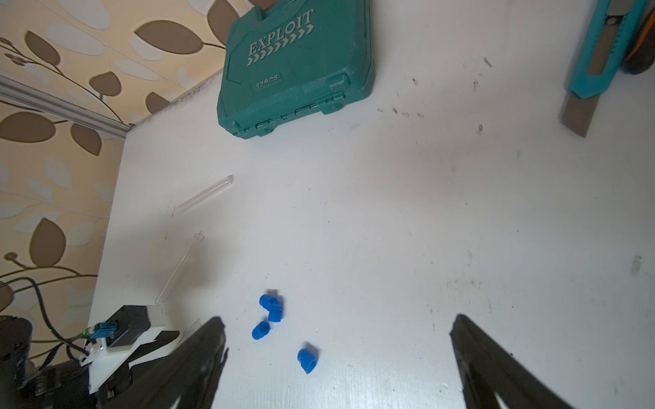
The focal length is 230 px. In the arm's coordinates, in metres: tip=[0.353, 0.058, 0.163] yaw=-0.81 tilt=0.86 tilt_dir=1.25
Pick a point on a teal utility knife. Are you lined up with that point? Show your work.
Teal utility knife: at (599, 53)
Going straight down, the gripper lands at: (408, 295)
Offset right in the picture ~ 0.167 m
Offset up in the picture ~ 0.182 m
Picture right, in the arm's axes = (cos(yaw), sin(yaw)) = (cos(-0.81), sin(-0.81)) = (0.689, -0.724)
Picture up, in the arm's axes = (-sin(yaw), cos(yaw)) = (0.724, 0.689)
Move = offset right * picture right + offset up * picture up = 0.167 * (0.689, -0.724) + 0.182 * (0.724, 0.689) = (0.247, 0.004) m
Target = tip + move = (0.353, 0.058) + (0.247, 0.004) = (0.600, 0.062) m
Length of the move = sqrt(0.247**2 + 0.004**2) = 0.247 m
Lined up (within 0.02 m)? 0.247 >= 0.02, so no
